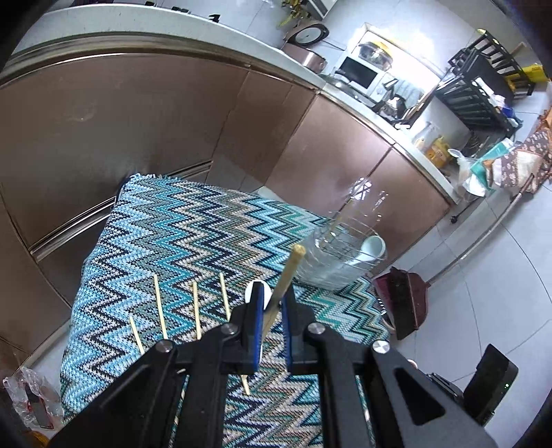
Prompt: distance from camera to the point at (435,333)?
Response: About 60.2 cm.

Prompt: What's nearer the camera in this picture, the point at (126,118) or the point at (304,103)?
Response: The point at (126,118).

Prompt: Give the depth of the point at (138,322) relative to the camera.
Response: About 22.3 cm.

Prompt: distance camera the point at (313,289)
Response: About 40.1 cm.

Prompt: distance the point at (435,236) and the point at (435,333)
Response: About 48.6 cm.

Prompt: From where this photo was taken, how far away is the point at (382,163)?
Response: About 90.1 cm.

